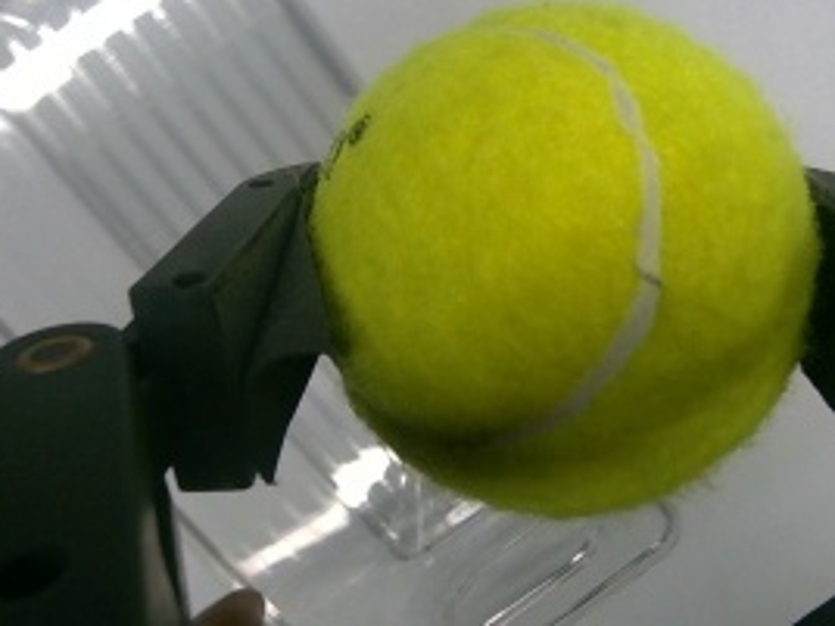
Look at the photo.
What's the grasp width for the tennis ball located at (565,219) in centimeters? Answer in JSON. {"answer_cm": 6.7}
